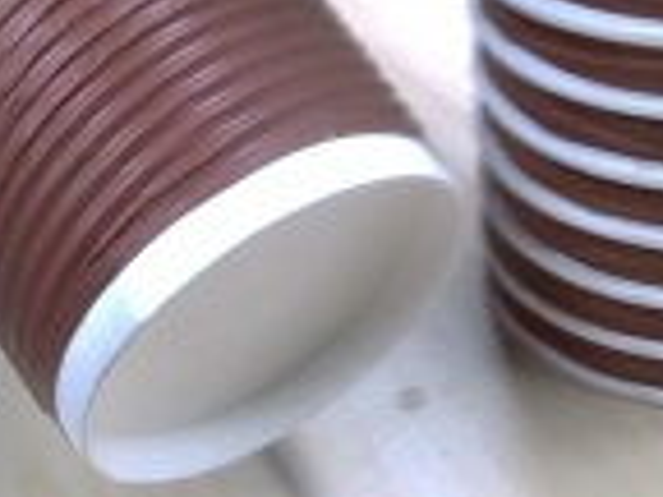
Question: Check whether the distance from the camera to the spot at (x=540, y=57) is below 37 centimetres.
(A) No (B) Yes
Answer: B

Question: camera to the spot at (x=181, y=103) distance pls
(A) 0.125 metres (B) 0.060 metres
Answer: A

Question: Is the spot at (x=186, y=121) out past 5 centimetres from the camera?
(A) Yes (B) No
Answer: A

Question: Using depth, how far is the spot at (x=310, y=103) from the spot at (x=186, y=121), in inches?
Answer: 0.6 inches

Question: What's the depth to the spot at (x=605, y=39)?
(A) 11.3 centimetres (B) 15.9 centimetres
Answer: B

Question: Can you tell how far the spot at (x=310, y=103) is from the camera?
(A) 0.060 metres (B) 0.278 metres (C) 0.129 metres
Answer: C

